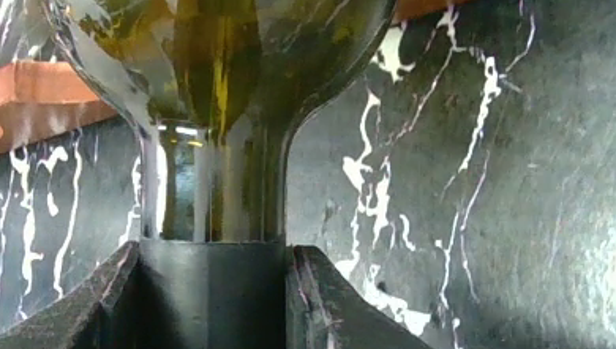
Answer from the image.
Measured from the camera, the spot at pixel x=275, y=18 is 11 centimeters away.
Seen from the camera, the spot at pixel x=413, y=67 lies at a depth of 18 centimeters.
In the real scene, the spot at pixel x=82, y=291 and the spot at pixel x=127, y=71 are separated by 4 centimeters, point to point.
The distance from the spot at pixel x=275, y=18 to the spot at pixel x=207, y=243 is 4 centimeters.
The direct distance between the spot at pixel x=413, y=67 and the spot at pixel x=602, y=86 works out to 5 centimeters.
